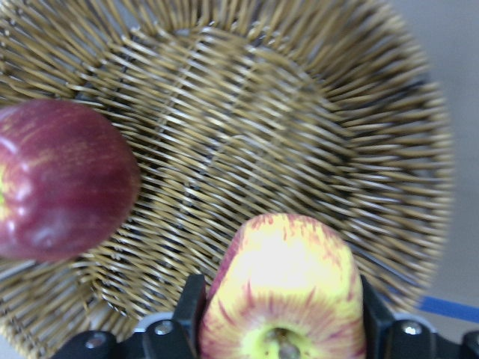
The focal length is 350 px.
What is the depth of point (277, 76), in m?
0.20
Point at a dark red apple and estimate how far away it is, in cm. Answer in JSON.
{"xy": [63, 180], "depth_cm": 13.9}
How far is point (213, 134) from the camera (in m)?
0.21
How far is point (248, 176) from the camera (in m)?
0.21
